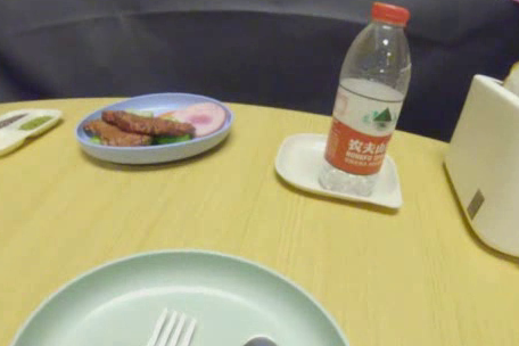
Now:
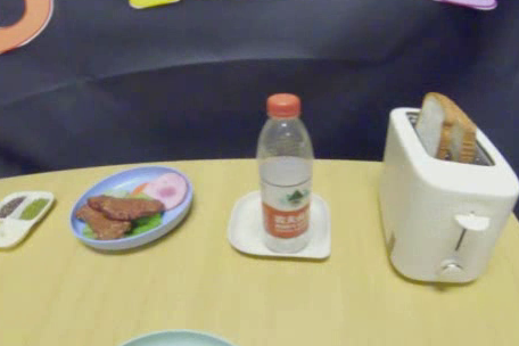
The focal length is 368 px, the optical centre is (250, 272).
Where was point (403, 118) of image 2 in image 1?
[490, 80]
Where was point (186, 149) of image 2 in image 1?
[222, 98]
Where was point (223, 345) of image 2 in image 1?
[272, 280]
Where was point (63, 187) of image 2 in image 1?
[75, 107]
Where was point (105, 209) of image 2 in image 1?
[122, 122]
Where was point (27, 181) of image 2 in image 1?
[36, 104]
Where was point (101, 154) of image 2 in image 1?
[126, 87]
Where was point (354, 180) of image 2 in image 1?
[415, 149]
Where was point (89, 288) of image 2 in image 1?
[79, 201]
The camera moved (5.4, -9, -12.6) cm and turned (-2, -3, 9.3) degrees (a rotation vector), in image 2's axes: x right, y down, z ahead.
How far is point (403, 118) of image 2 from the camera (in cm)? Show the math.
In image 1: (490, 80)
Lens distortion: too large to triangulate
Depth ≈ 41.0 cm
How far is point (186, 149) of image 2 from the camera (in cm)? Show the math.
In image 1: (222, 98)
Lens distortion: too large to triangulate
Depth ≈ 74.7 cm
